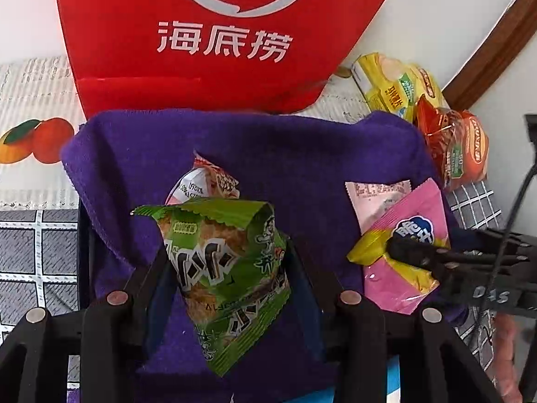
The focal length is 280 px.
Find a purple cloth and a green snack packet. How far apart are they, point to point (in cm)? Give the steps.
Purple cloth: at (126, 160), depth: about 20.1 cm
Green snack packet: at (226, 247), depth: about 9.2 cm
Difference across the image: about 8.4 cm
Depth difference = 20.1 - 9.2 = 10.9 cm
Straight-line distance = sqrt(difference across the image^2 + depth difference^2) = sqrt(8.4^2 + 10.9^2) = 13.8 cm
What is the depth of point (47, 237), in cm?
17.1
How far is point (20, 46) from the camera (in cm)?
23.1
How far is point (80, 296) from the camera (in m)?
0.14
